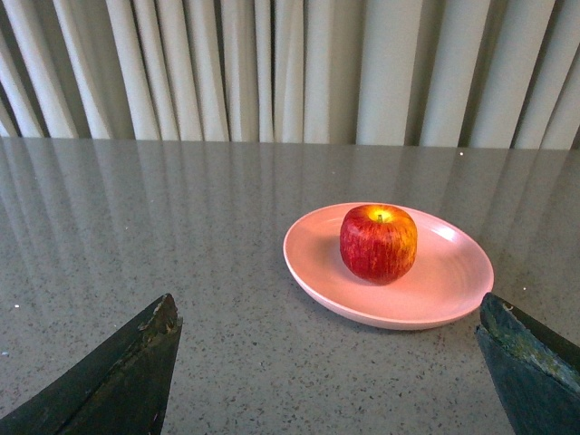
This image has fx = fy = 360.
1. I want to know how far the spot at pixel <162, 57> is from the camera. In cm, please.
approx. 65.2 cm
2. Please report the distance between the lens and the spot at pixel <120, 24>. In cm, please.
approx. 61.9 cm
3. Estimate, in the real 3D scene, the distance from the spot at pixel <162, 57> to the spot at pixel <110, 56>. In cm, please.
approx. 10.8 cm
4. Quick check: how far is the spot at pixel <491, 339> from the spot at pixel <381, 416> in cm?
approx. 16.7 cm
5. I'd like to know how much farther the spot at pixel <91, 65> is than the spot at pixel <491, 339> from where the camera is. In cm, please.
approx. 57.8 cm
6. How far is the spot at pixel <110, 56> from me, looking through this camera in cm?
approx. 67.1 cm
